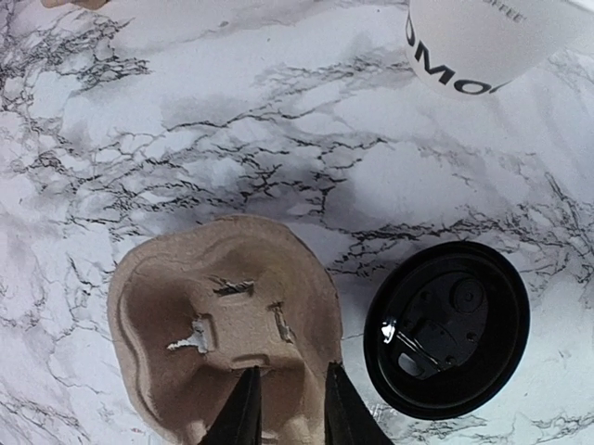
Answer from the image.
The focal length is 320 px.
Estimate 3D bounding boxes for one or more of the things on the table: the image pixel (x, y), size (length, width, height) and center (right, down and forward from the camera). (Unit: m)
black plastic cup lid: [447, 329], [0.088, 0.086, 0.022], [0.076, 0.055, 0.143] m

